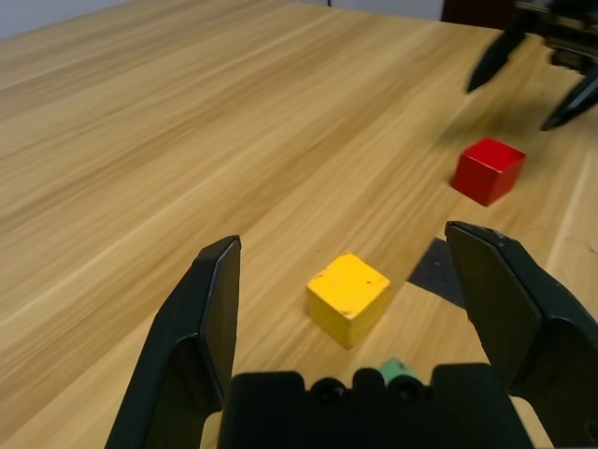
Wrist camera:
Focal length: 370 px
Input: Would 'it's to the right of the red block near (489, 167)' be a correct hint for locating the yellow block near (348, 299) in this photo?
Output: No
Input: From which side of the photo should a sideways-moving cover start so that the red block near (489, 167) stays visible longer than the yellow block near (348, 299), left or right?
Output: Left
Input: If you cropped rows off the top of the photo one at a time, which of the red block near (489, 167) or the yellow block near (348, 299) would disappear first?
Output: The red block
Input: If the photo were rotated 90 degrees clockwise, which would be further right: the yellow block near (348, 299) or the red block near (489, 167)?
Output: The red block
